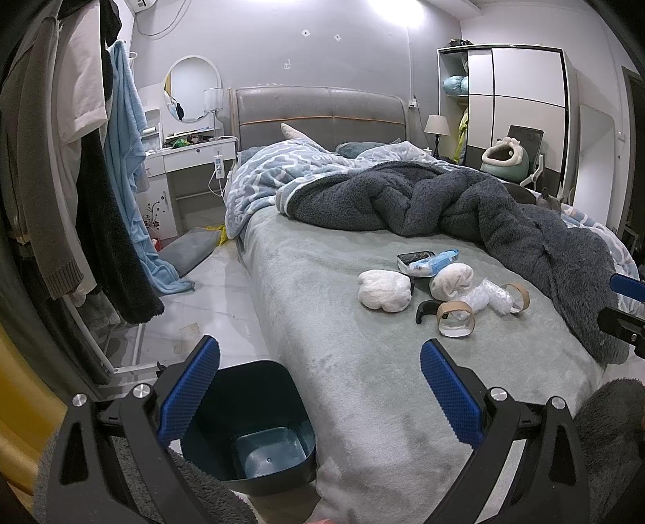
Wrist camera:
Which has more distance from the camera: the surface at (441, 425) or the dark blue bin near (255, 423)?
Ranking the dark blue bin near (255, 423) and the surface at (441, 425) by depth, the farther comes out as the dark blue bin near (255, 423).
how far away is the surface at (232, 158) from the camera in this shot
Seen from the camera, the surface at (232, 158) lies at a depth of 1463 millimeters.
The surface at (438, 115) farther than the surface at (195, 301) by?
The surface at (438, 115) is farther from the camera than the surface at (195, 301) by 1160 millimeters.
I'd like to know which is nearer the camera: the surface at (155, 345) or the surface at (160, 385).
From the camera's viewpoint, the closer of the surface at (155, 345) and the surface at (160, 385) is the surface at (160, 385).
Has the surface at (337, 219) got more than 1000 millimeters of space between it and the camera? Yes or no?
no
